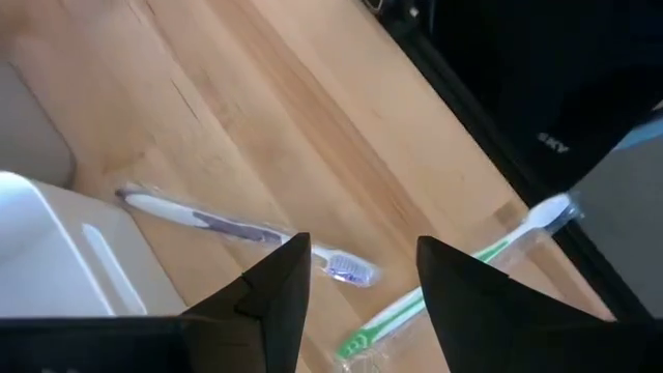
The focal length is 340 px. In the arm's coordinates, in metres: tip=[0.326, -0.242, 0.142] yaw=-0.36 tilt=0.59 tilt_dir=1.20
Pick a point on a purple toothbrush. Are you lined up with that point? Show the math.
Purple toothbrush: pixel (223, 226)
Spot straight below the gripper: (348, 259)
Offset right in the picture ≈ -0.085 m
Offset up in the picture ≈ 0.022 m
Picture right, in the arm's axes = (cos(yaw), sin(yaw)) = (cos(-0.36), sin(-0.36)) = (0.936, -0.352)
Picture up, in the arm's axes = (-sin(yaw), cos(yaw)) = (0.352, 0.936)
Move = offset right * picture right + offset up * picture up = -0.085 * (0.936, -0.352) + 0.022 * (0.352, 0.936) = (-0.072, 0.051) m
New position = tip + move = (0.326, -0.242) + (-0.072, 0.051) = (0.254, -0.191) m
Length of the move = sqrt((-0.072)^2 + 0.051^2) = 0.088 m
Lined up (within 0.02 m)? 0.088 >= 0.02, so no
